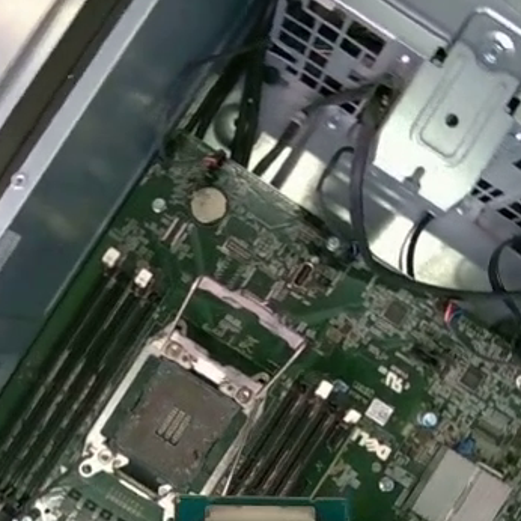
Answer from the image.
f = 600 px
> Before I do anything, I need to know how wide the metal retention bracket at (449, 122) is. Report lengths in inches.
Close to 1.9 in.
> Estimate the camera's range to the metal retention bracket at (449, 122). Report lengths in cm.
Roughly 26.3 cm from the viewpoint.
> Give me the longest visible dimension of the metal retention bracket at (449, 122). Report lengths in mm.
Probably 84 mm.
